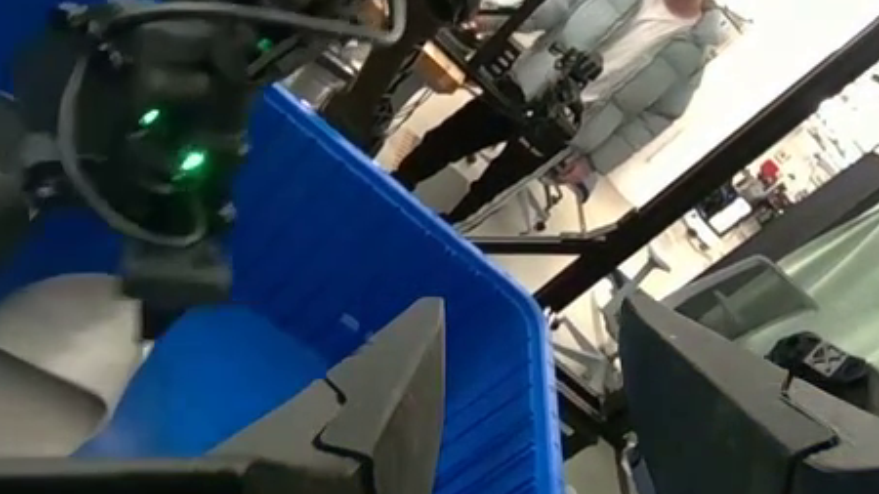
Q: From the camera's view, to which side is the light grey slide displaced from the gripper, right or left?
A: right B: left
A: B
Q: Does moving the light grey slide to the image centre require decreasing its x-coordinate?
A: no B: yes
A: A
